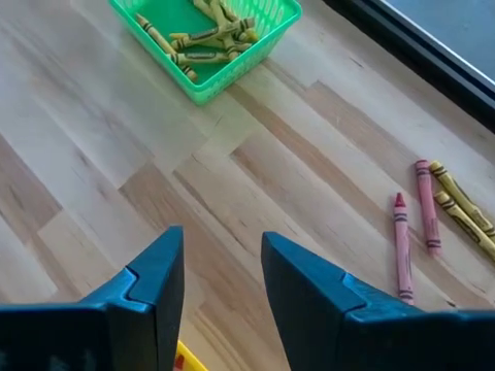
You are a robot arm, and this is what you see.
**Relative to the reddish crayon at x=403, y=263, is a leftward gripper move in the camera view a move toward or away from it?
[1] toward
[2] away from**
2

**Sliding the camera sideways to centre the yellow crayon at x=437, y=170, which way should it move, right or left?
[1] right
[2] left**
1

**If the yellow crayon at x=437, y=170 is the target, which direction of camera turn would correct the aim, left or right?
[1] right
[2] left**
1

